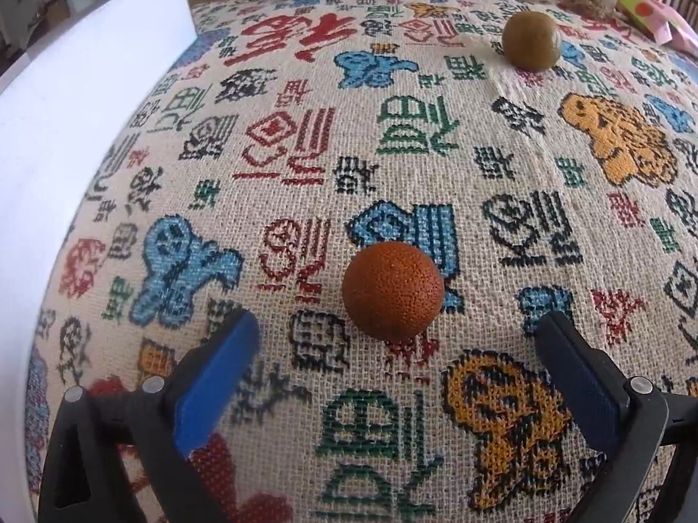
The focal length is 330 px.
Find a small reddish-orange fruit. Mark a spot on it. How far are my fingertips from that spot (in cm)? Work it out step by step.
Where the fingertips would meet: at (395, 306), depth: about 13.1 cm
Small reddish-orange fruit: at (392, 289), depth: about 9.2 cm
Forward = object depth - fingertip depth = 9.2 - 13.1 = -3.9 cm
Right of the fingertips: about -0.1 cm
Down from the fingertips: about -1.5 cm
Distance = sqrt(forward^2 + right^2 + down^2) = sqrt((-3.9)^2 + (-0.1)^2 + (-1.5)^2) = 4.2 cm
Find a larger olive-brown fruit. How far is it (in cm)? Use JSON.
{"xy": [530, 34], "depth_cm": 19.4}
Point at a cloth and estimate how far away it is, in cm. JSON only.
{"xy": [608, 187], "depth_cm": 15.1}
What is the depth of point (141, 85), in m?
0.20
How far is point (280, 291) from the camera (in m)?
0.12
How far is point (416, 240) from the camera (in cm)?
13.2
